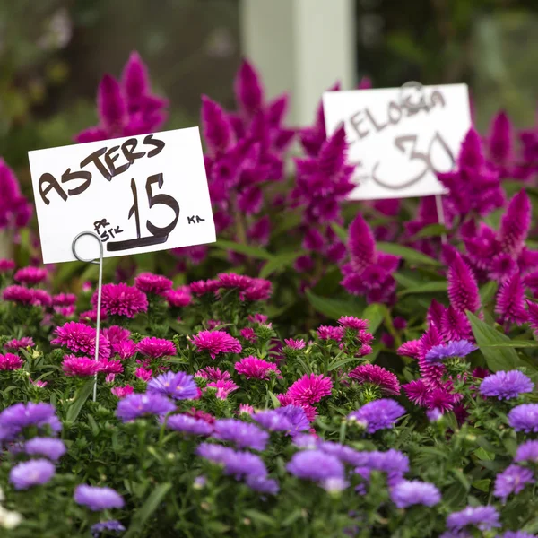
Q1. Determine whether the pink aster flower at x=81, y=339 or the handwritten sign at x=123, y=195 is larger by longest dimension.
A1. The handwritten sign, at its longest.

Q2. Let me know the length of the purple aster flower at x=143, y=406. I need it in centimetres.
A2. It measures roughly 4.0 centimeters.

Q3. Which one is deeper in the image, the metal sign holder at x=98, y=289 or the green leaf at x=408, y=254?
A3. The green leaf, I'd say.

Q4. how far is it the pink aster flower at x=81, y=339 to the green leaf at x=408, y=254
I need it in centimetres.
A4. approx 39.2 centimeters

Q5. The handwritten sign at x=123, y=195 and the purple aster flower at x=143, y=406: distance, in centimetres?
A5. Straight line: 26.1 centimeters.

